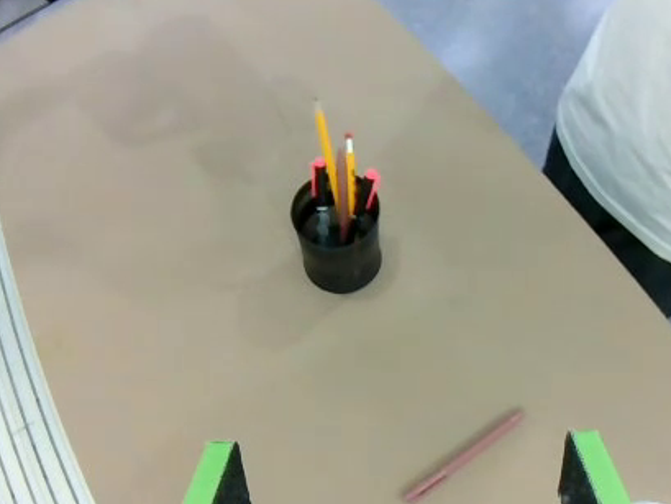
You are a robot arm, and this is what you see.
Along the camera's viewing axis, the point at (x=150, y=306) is 62.2 centimetres out.
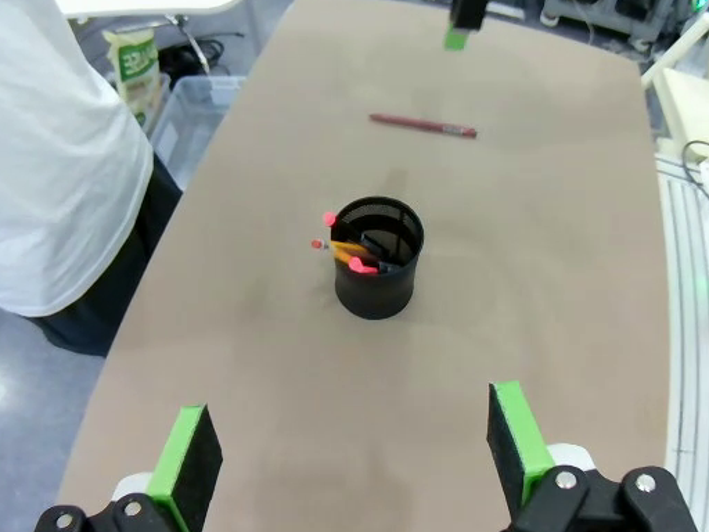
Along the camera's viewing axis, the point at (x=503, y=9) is 217.1 centimetres out.
